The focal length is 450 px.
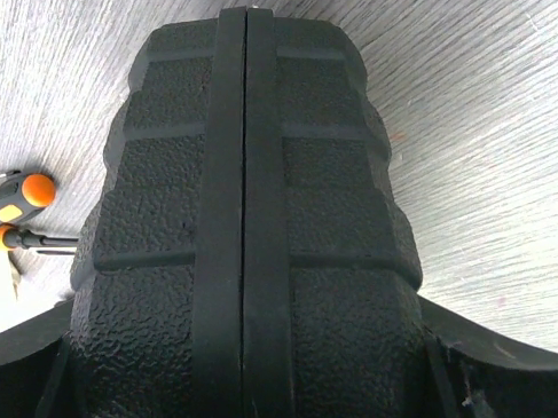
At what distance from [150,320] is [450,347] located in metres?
0.051

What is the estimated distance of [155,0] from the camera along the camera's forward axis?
17.7 cm

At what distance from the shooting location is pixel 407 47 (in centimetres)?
15.4

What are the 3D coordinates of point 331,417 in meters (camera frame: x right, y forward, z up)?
(0.009, 0.076, -0.035)

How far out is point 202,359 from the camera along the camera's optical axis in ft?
0.247

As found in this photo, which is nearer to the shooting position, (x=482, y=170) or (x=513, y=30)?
(x=513, y=30)

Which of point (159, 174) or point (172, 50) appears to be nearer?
point (159, 174)

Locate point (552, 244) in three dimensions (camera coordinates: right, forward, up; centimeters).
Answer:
(11.3, 19.0, -1.5)

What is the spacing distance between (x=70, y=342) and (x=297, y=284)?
0.138ft

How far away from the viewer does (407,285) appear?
0.086 meters

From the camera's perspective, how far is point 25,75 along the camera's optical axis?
239mm

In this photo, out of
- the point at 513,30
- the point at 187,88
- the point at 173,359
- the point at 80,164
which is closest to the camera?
the point at 173,359

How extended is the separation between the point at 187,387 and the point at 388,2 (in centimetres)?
13.1

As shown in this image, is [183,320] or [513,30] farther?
[513,30]

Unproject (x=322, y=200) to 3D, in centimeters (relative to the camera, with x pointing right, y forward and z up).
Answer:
(0.9, 9.0, 0.2)

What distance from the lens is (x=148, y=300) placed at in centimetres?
7.9

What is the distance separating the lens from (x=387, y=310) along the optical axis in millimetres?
81

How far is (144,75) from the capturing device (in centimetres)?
11.8

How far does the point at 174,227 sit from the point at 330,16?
107 mm

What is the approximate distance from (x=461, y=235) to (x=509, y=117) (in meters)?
0.064

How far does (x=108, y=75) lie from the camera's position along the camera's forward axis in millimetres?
216

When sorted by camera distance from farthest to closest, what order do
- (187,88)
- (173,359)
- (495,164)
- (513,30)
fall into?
(495,164) > (513,30) > (187,88) > (173,359)

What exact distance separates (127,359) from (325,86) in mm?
76
